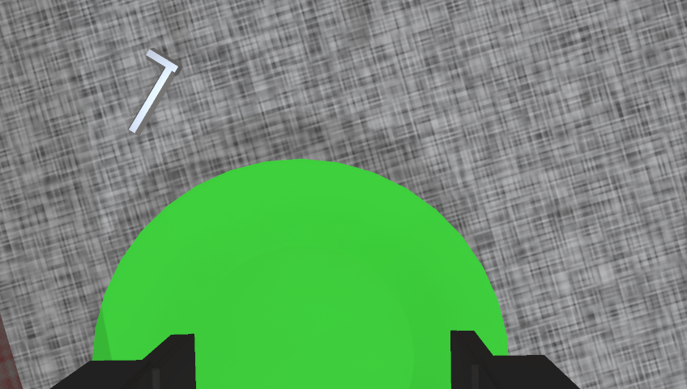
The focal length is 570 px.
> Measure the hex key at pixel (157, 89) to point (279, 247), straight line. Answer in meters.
~0.095 meters
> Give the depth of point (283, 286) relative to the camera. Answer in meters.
I'd estimate 0.274 meters.
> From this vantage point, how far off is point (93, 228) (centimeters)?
28.0 centimeters.
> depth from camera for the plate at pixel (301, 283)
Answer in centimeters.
27.4 centimeters from the camera.
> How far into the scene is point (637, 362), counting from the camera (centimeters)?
Point (637, 362) sits about 27.5 centimeters away.
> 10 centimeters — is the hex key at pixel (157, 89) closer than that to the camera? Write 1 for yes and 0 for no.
0
